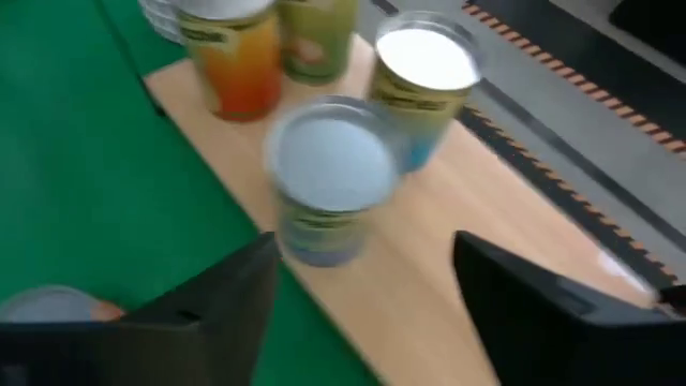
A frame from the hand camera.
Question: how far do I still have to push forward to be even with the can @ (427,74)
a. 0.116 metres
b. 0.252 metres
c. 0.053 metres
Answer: a. 0.116 metres

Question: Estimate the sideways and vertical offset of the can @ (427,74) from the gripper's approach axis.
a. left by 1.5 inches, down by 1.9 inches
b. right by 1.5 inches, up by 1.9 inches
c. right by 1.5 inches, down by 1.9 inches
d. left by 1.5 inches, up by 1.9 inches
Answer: b. right by 1.5 inches, up by 1.9 inches

